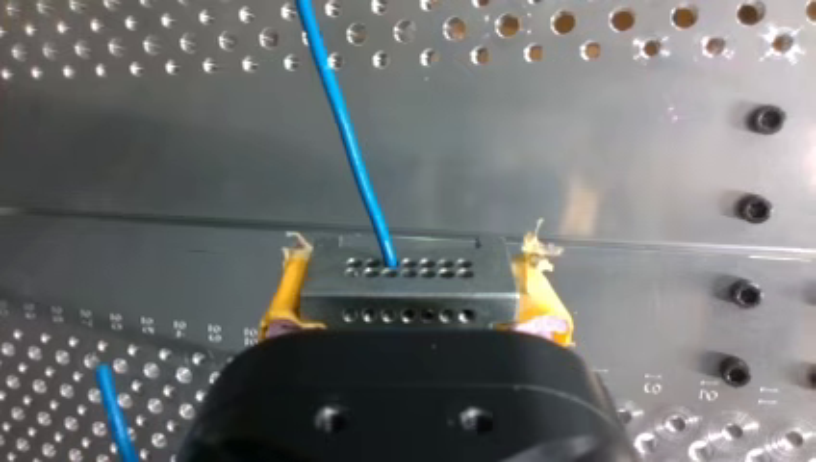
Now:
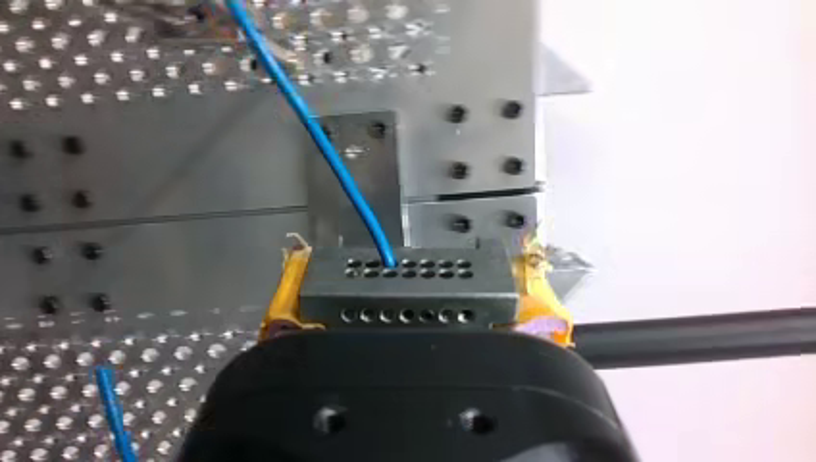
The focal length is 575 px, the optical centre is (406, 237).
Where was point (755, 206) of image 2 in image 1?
out of view
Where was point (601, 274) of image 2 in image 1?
out of view
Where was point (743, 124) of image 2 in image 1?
out of view
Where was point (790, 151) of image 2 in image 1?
out of view
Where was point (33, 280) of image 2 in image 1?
[705, 319]
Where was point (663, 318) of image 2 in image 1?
out of view
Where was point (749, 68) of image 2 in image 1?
out of view
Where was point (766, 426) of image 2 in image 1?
out of view
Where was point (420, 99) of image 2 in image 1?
out of view
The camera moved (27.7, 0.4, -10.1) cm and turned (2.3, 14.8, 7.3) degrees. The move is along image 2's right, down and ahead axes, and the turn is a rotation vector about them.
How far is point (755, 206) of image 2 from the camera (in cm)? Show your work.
Same point in image 1: out of view, so can't triangulate
Depth by eye ~ 36.0 cm
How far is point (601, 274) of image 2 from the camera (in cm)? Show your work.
Same point in image 1: out of view, so can't triangulate
Depth by eye ~ 36.8 cm
